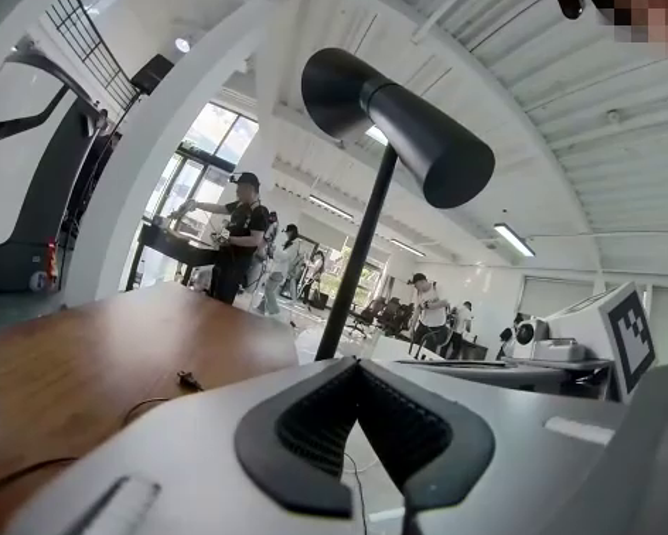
(1) Which of pixel (249,331) and pixel (542,170) is at the greater distance from the camera?
Solution: pixel (542,170)
(2) How far does pixel (188,85) lie from the point of view of this shot in meters?
Solution: 0.84 m
(3) Tell me the distance from the viewpoint to pixel (239,350). Report lengths in meters.
Solution: 0.59 m
(4) what is distance of pixel (486,119) to the camera
Report lengths in meters.
Solution: 1.47 m
(5) How far off is pixel (463,220) from whoever took this picture in meters?
Solution: 3.41 m
(6) please estimate depth for pixel (198,193)
Report lengths in meters.
Solution: 5.52 m
(7) Find the distance between pixel (542,170) and pixel (463,220). Report lengths in meters.
Solution: 1.84 m
(8) How far do you reckon pixel (486,119) is from pixel (198,193) in meters?
Solution: 6.77 m
